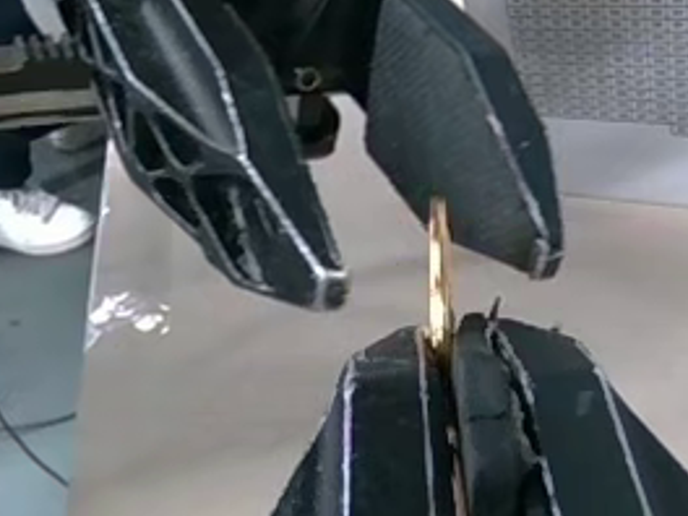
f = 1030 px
Identify the one closer to the camera: the spot at pixel <139, 157> or the spot at pixel <196, 45>.
Answer:
the spot at pixel <196, 45>
I'd like the distance from the camera to the spot at pixel <574, 441>. In cm, please.
Answer:
7.2 centimetres
If I drew a straight line from the spot at pixel <535, 27> to the spot at pixel <108, 29>, how long would it be, in cm?
Answer:
22.6 centimetres
